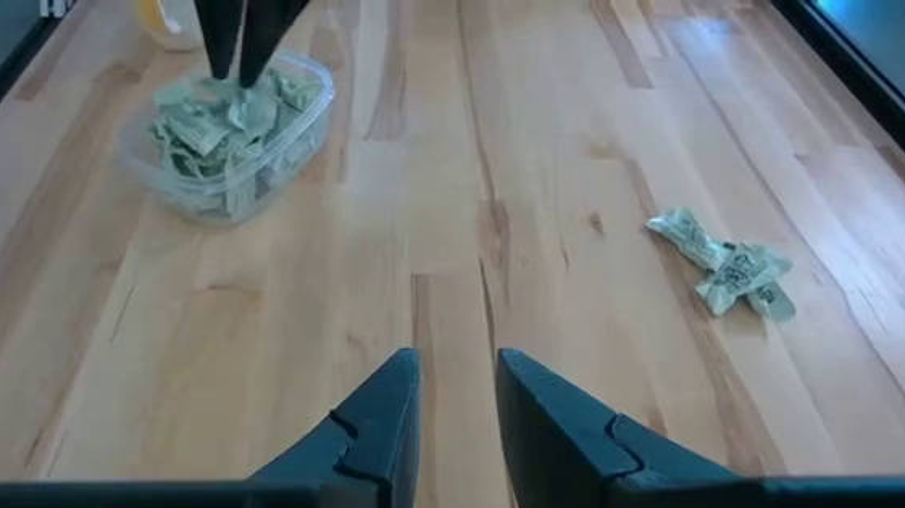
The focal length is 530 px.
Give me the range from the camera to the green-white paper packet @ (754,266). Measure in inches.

12.5 in from the camera.

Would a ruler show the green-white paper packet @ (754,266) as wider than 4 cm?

No.

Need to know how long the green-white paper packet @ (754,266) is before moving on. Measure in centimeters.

5.1 cm end to end.

